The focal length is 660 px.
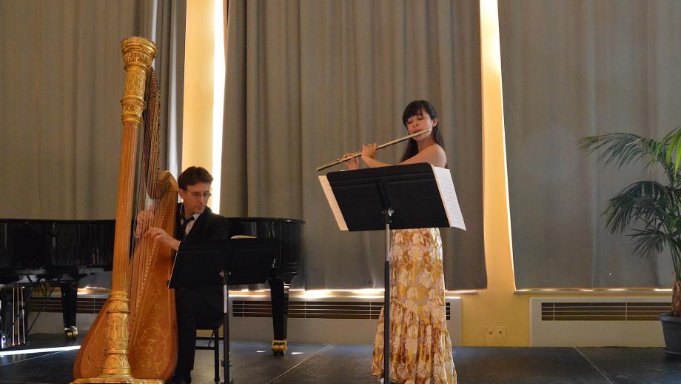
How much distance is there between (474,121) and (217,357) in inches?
100

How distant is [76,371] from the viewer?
2.67 meters

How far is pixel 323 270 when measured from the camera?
15.8 ft

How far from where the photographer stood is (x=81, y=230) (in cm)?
408

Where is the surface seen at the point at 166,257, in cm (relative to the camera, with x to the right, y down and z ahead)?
(-79, 30, 300)

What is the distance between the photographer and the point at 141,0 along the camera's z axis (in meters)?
5.37

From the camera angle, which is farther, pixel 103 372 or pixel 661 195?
pixel 661 195

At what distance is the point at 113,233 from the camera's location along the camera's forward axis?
410cm

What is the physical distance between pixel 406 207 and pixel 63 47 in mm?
4195

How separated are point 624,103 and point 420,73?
1.41 m

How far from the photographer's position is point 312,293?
4.87m

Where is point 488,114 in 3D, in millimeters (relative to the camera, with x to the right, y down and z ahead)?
(1075, -563, 4768)

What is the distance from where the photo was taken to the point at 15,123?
18.3ft

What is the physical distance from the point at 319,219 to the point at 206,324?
5.76ft

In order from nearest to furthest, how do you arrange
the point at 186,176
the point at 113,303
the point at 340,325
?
the point at 113,303, the point at 186,176, the point at 340,325

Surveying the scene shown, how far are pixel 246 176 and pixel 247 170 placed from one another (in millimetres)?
61

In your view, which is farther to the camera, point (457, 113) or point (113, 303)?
point (457, 113)

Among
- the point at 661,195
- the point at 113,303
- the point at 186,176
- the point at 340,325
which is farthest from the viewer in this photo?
the point at 340,325

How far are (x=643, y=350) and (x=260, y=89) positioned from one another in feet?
10.7

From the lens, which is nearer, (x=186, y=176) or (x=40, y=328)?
(x=186, y=176)

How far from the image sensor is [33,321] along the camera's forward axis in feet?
17.4

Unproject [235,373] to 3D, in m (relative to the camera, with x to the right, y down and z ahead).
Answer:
(-0.59, 1.03, 3.71)

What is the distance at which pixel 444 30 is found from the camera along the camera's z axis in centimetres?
468
